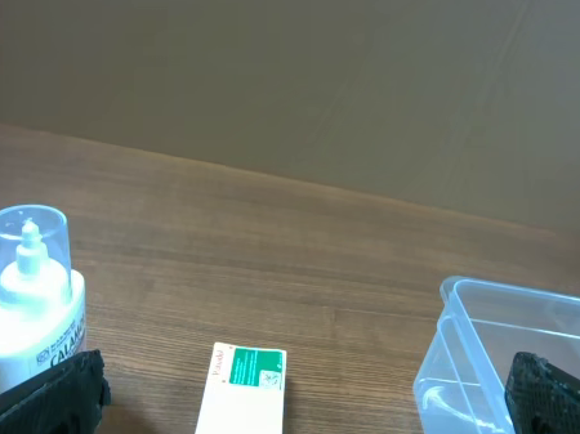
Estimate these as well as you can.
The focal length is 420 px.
Turning the camera which way, left or right, would succeed in moving the small bottle @ 31,334 toward the centre of the frame?
left
From the camera's perspective, should a hand pushing the small bottle @ 31,334 sideways away from the gripper start on its left or right side?
right
